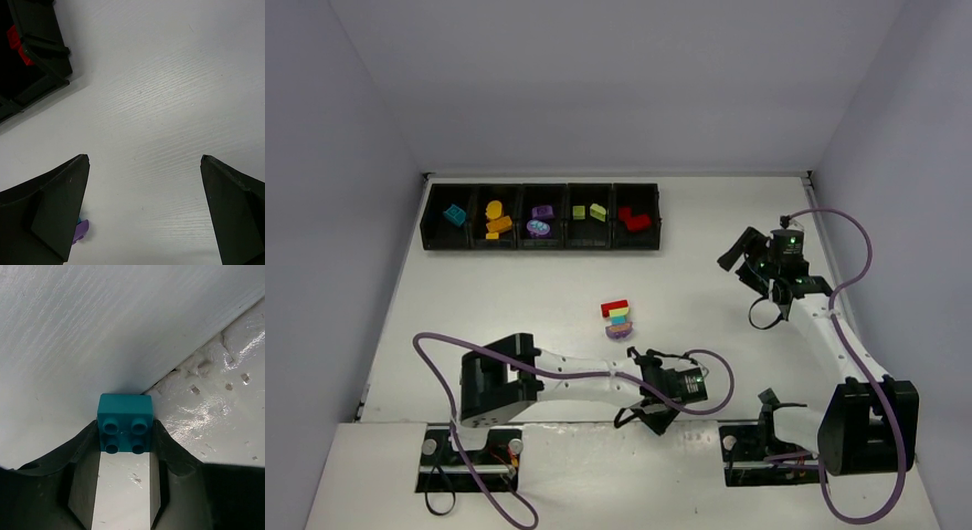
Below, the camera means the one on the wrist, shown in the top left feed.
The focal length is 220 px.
Q: Could you estimate how far the end container at pixel (49, 56) is from the fingertips of the gripper? Use millimetres. Just the number.
A: 240
Q: The red lego at pixel (14, 42) - right of the hand or not?
A: Nope
Q: How far ahead of your fingertips is the red lego at pixel (14, 42), counting only the way the gripper faces? Use millimetres. Just the number.
A: 269
